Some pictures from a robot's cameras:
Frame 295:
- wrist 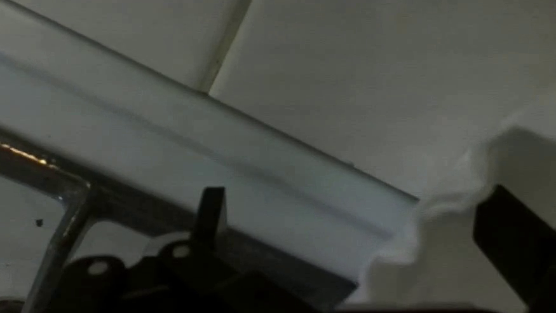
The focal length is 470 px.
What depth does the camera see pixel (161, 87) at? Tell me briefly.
15.3 cm.
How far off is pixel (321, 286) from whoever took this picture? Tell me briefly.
19.5 cm or so.
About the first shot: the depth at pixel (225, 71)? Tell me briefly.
Its depth is about 15.1 cm.
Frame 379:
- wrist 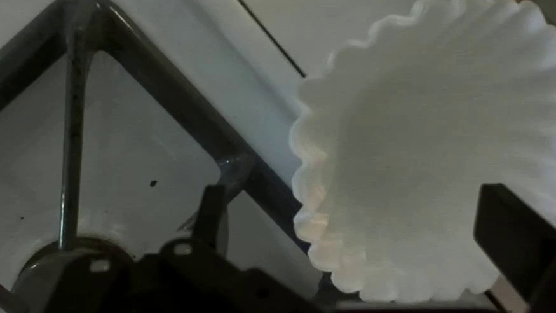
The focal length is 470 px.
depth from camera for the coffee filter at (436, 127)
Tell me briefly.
Around 26.5 cm.
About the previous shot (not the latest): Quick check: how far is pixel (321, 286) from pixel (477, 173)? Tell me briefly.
Approximately 7.6 cm.
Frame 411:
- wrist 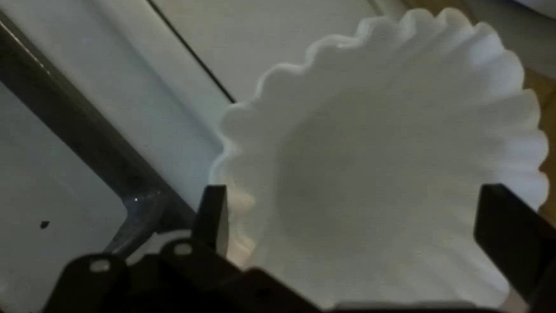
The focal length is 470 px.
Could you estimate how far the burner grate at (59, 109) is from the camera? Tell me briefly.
Looks like 18.5 cm.
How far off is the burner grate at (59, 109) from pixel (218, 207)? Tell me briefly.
Best guess: 9.0 cm.
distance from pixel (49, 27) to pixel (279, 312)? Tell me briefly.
It comes to 15.3 cm.
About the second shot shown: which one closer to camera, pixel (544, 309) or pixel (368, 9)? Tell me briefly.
That would be pixel (544, 309).
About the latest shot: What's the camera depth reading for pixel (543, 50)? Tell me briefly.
The camera is 25.7 cm from pixel (543, 50).
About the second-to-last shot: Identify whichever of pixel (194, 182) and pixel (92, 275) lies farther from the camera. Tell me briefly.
Pixel (194, 182), it's more distant.
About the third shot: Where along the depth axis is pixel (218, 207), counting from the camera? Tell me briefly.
Around 13.9 cm.
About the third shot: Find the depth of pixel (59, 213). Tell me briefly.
Around 22.2 cm.
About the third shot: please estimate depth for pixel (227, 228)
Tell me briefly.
Roughly 15.2 cm.
